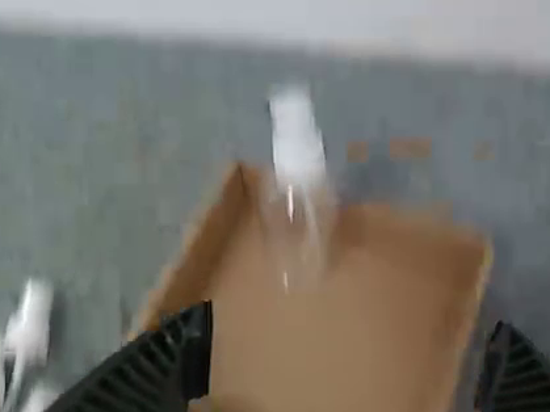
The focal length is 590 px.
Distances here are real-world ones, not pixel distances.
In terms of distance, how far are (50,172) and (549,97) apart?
0.361 metres

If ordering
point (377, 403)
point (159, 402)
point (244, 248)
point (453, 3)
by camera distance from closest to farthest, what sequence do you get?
point (159, 402)
point (377, 403)
point (244, 248)
point (453, 3)

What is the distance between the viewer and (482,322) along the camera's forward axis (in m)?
0.345

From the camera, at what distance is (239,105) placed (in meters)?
0.440

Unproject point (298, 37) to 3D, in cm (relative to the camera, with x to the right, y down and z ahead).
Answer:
(1.9, -13.4, 47.0)

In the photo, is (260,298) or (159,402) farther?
(260,298)

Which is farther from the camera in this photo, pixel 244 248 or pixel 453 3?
pixel 453 3

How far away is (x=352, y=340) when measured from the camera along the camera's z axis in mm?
344

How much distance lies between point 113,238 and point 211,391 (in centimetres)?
12.1

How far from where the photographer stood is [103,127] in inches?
17.06

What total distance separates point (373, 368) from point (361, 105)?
19.5 cm

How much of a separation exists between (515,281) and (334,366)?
0.401 ft

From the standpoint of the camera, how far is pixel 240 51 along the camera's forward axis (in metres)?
0.470

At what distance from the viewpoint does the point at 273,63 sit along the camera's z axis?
0.462 meters

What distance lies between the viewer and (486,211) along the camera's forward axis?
385mm

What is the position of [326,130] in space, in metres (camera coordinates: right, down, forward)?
(0.037, -0.054, 0.426)

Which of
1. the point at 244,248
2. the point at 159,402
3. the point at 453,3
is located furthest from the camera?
the point at 453,3

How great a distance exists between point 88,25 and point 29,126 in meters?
0.107

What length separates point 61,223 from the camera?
39.2 centimetres

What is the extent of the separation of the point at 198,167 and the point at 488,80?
8.89 inches

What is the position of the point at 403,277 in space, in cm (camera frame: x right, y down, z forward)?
(7.9, 4.4, 36.2)

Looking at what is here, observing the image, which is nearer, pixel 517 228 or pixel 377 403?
pixel 377 403

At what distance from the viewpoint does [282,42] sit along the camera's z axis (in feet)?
1.556
